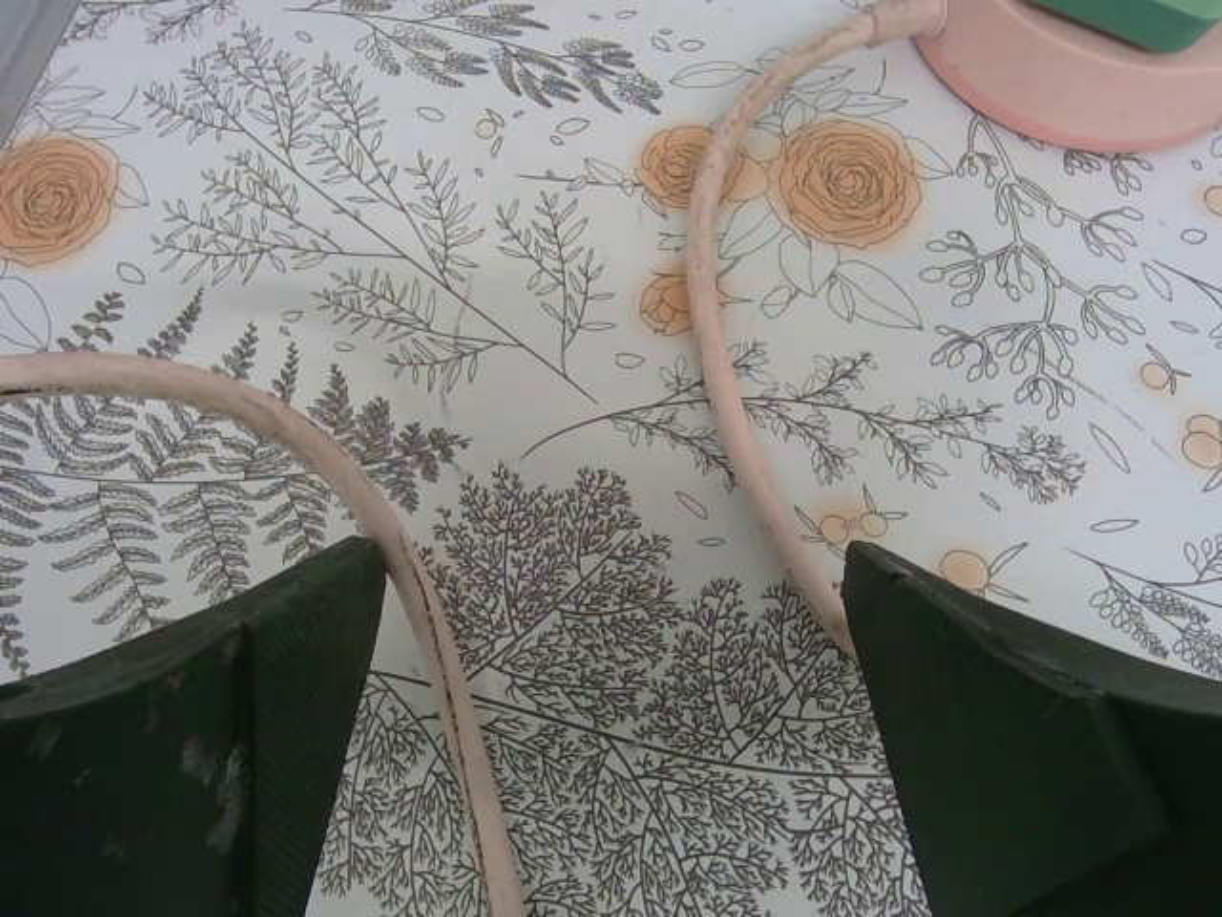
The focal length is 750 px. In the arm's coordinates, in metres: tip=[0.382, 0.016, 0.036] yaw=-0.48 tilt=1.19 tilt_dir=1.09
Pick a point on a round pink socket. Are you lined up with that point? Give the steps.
Round pink socket: at (1058, 81)
Going straight down, the gripper lands at: (610, 574)
Error right in the image ~ 0.109 m
Error up in the image ~ 0.116 m
Image right, in the arm's axes = (cos(yaw), sin(yaw)) = (cos(-0.48), sin(-0.48)) = (0.887, -0.462)
Image up, in the arm's axes = (-sin(yaw), cos(yaw)) = (0.462, 0.887)
Move = error right * image right + error up * image up = 0.109 * (0.887, -0.462) + 0.116 * (0.462, 0.887) = (0.150, 0.053) m
Goal = tip + move = (0.382, 0.016) + (0.150, 0.053) = (0.532, 0.069) m
Distance to move = sqrt(0.150**2 + 0.053**2) = 0.159 m
Lined up (within 0.02 m)? 0.159 >= 0.02, so no
